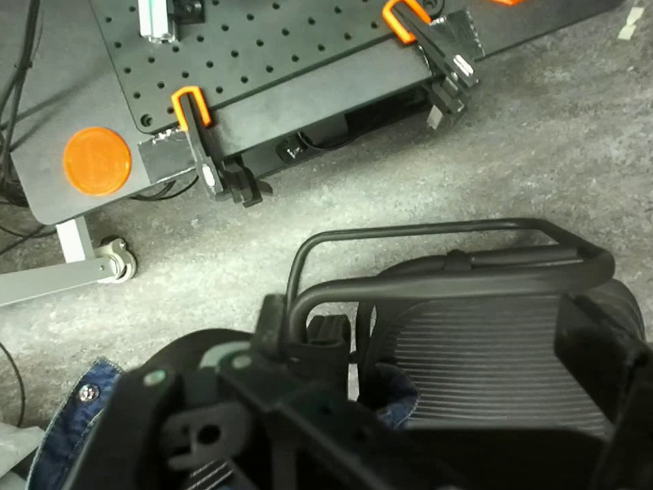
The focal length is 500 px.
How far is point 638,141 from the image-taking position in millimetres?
1145

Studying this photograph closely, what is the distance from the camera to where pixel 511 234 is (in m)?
1.185

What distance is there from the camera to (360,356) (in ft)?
2.718

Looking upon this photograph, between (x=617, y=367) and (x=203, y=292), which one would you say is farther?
(x=203, y=292)

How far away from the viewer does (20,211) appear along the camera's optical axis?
132.4cm

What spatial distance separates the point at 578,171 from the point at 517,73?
0.268 m

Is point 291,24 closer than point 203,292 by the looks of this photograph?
Yes

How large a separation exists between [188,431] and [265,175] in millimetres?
1142

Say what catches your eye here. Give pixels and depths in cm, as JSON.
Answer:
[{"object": "orange disc", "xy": [97, 162], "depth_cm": 49.5}, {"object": "denim", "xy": [73, 415], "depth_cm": 50.5}, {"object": "ribbed seat", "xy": [485, 360], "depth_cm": 80.3}, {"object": "looped armrest", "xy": [451, 286], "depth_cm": 54.3}]

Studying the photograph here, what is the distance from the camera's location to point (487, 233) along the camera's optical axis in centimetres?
119.1

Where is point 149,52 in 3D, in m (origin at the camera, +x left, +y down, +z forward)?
(0.169, -0.184, 0.476)

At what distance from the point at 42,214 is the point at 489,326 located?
2.111 feet

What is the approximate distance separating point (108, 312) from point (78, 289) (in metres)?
0.103

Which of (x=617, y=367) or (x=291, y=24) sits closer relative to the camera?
(x=617, y=367)

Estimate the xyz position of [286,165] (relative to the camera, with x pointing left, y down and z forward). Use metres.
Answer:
(0.096, -0.189, 1.182)

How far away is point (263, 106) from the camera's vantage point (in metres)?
0.477

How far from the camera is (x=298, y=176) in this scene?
1.241 m

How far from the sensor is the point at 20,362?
4.462 ft
